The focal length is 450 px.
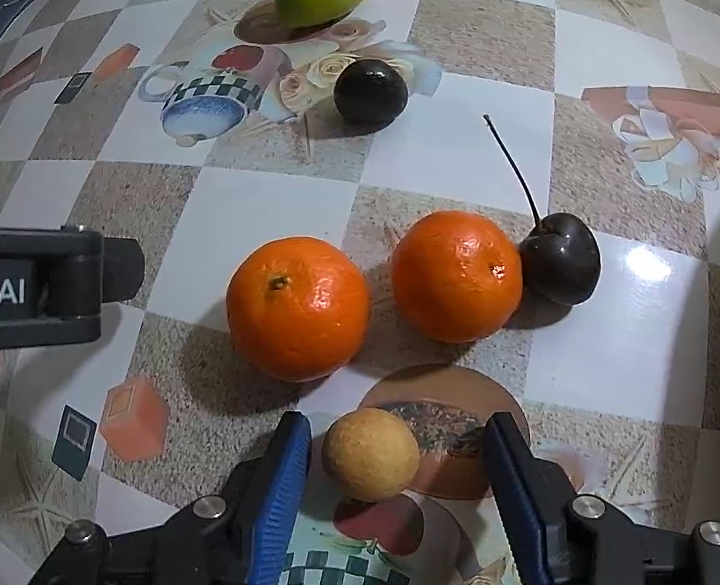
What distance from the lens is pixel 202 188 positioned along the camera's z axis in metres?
0.166

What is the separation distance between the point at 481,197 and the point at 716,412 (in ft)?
0.376

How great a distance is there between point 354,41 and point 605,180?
12.5 cm

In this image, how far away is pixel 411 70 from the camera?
17.1 cm

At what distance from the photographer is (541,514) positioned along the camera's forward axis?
7.1 cm

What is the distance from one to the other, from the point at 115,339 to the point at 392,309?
0.344 feet

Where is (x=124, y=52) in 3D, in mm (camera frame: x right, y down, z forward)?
(-142, -143, 210)

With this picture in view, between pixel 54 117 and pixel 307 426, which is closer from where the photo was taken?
pixel 307 426

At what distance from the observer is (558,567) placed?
60 millimetres

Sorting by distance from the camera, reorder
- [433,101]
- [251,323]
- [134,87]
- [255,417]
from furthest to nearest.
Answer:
[134,87] → [433,101] → [255,417] → [251,323]

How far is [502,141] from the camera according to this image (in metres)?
0.154

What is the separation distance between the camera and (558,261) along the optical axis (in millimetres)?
118

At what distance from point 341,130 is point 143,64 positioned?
0.135 m

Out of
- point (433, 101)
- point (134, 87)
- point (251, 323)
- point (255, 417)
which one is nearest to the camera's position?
point (251, 323)

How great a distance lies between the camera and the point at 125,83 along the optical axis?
0.199 metres

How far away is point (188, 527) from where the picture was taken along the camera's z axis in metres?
0.068

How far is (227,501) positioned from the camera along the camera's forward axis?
0.257ft

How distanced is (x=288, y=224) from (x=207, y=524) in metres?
0.108

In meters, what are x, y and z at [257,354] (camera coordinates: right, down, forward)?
(-0.027, 0.016, 0.114)

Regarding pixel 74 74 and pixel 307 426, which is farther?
pixel 74 74

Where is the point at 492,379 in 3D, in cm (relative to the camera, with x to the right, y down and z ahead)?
(4.0, 2.6, 12.9)

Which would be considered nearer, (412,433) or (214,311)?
(412,433)

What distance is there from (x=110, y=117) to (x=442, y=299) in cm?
19.5
